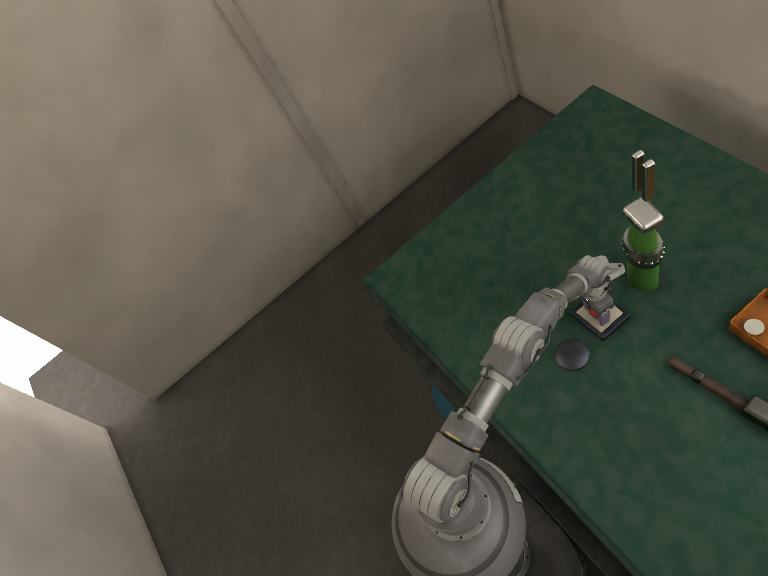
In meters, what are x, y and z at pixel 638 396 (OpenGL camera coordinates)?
(0.674, -0.287, -1.634)

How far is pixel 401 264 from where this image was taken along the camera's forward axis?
2.112 metres

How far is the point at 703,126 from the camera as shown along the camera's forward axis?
238.4cm

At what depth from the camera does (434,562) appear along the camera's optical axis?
144.2cm

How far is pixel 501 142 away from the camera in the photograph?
10.726ft

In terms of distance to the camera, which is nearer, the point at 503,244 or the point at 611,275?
the point at 611,275

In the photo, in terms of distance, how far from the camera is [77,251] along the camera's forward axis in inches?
96.49

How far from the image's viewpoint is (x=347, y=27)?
2.548 metres

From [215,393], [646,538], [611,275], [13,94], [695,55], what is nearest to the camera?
[646,538]

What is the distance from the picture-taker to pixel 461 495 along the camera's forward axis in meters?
1.298

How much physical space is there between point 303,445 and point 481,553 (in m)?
1.479

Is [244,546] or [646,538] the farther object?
[244,546]

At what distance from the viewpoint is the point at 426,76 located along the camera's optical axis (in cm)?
295.0

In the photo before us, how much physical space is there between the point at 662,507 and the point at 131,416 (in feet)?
8.579

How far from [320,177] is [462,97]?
34.23 inches

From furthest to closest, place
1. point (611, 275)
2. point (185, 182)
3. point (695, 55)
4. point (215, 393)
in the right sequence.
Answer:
point (215, 393), point (185, 182), point (695, 55), point (611, 275)

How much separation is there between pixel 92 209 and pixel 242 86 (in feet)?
2.470

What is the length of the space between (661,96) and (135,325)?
8.088ft

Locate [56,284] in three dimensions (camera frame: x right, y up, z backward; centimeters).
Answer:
(-131.8, 1.4, -248.4)

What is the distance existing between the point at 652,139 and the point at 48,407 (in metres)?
2.783

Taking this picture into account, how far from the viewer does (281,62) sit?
2.471 m

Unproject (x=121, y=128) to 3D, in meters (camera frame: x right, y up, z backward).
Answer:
(-0.962, 0.584, -2.260)

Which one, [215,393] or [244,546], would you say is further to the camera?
[215,393]
